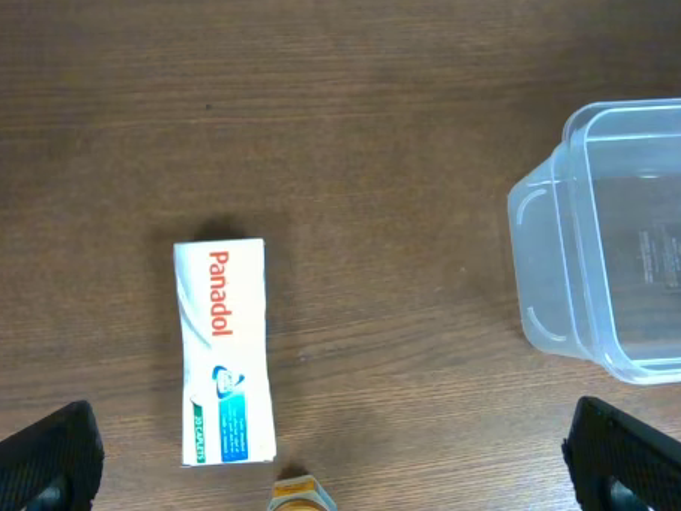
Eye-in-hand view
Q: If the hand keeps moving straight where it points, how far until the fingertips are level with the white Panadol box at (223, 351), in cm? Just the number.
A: 14.1
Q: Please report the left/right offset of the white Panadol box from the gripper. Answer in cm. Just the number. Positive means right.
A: -6.2
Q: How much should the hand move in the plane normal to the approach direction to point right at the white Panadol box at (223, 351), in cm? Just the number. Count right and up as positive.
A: (-6.2, -9.0)
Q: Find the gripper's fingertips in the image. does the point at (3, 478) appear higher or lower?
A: lower
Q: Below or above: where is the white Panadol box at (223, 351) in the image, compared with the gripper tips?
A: above
